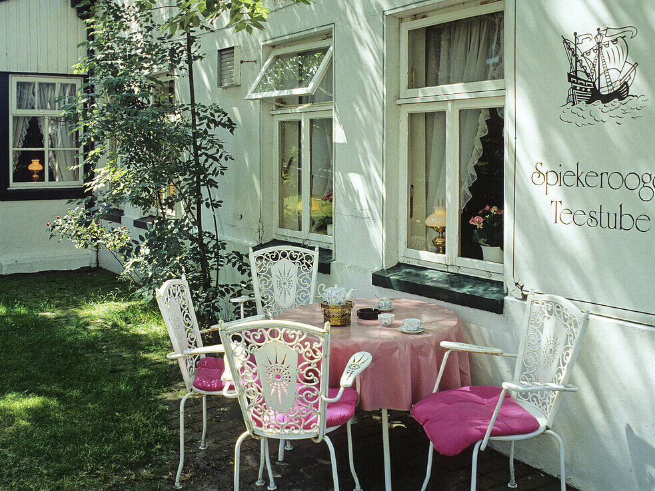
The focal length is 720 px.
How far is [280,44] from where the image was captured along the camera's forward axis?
255 inches

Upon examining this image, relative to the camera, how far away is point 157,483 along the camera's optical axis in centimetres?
397

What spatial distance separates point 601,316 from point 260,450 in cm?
203

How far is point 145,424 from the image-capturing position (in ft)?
15.6

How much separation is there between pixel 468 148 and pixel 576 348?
5.74 ft

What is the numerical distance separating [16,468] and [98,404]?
103 cm

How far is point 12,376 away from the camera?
5737 mm

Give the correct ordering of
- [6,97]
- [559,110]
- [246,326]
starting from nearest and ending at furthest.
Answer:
[246,326] < [559,110] < [6,97]

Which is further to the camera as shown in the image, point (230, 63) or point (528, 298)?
point (230, 63)

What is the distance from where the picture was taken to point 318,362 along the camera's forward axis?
4.27m

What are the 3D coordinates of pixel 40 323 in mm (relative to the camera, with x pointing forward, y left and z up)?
(7512, 3015, -818)

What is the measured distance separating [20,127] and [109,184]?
1.91 metres

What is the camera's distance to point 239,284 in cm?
684

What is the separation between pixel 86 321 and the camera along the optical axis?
7.65 meters

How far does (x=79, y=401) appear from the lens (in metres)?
5.19

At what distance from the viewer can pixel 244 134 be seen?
7.01 metres

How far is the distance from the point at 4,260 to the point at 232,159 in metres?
5.45

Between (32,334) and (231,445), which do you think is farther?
(32,334)

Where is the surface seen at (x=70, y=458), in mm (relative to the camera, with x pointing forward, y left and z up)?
(4238, 1523, -1259)

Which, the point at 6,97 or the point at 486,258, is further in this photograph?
the point at 6,97

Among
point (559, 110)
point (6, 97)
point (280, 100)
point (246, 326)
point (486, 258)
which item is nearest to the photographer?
point (246, 326)

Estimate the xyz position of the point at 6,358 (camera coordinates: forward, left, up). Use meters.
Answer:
(6.24, 2.80, -0.99)

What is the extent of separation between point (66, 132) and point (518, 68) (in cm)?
905
